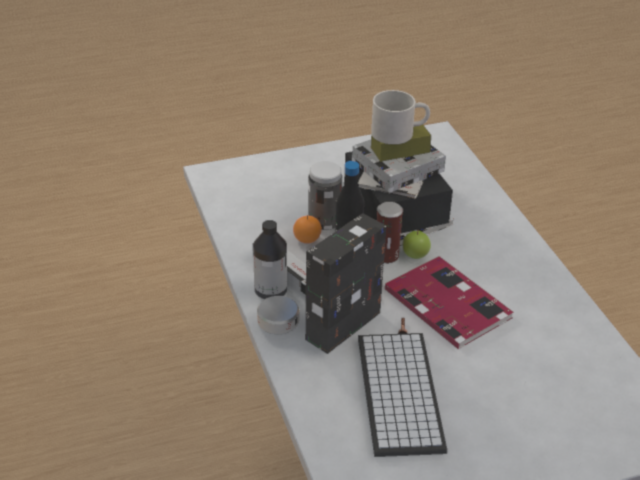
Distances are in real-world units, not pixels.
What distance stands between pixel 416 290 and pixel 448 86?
227.1 cm

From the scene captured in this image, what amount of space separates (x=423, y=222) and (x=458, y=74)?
218.2 cm

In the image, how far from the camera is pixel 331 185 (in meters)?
2.262

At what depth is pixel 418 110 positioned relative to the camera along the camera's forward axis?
4.127 m

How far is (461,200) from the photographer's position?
96.03 inches

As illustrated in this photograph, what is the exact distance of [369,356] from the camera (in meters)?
2.006

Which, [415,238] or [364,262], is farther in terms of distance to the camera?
[415,238]

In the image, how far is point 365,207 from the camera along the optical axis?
7.671 feet

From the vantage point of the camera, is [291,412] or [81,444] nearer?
[291,412]

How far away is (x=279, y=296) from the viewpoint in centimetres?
210.9

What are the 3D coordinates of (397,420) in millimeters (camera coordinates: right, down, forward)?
(140, 327, 1875)

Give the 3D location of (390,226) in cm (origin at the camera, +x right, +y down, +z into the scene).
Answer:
(14.9, -2.8, 218.2)

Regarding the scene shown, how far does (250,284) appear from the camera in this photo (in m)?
2.190

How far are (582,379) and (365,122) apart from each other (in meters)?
2.212

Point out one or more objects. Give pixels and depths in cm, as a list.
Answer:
- box (344, 282): 195.6 cm
- mug (395, 116): 219.6 cm

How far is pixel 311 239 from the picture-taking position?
227.4cm

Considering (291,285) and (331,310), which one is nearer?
(331,310)

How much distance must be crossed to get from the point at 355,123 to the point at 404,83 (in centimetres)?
38.1
